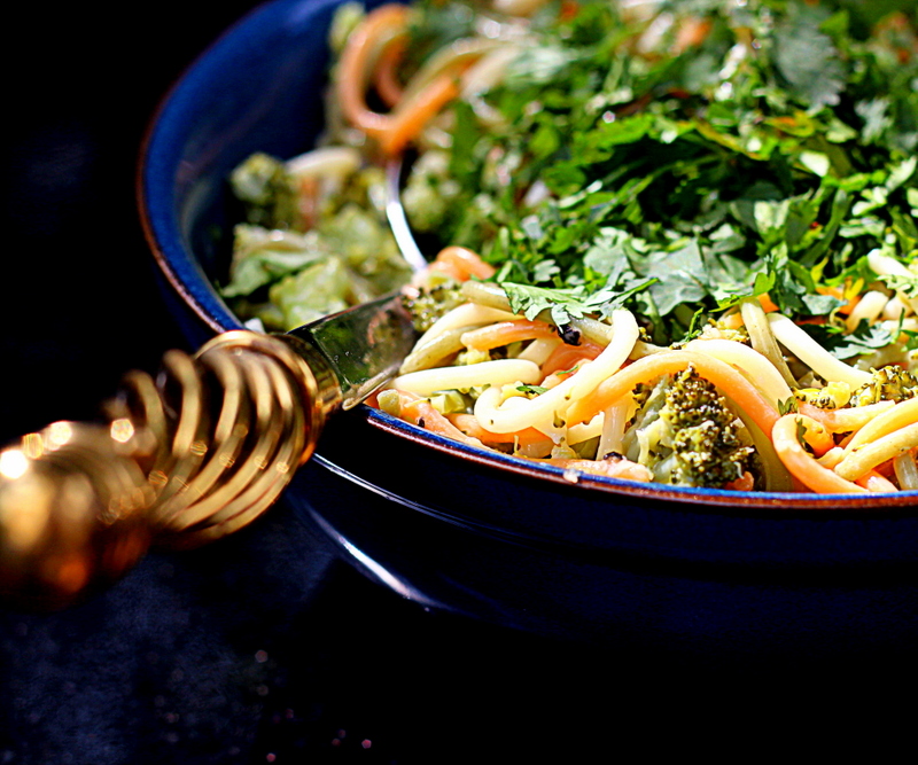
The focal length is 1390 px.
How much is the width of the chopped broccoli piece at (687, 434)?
1.8 cm

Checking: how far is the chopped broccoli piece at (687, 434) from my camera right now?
23.6 cm

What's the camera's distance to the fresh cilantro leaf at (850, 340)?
26.6 cm

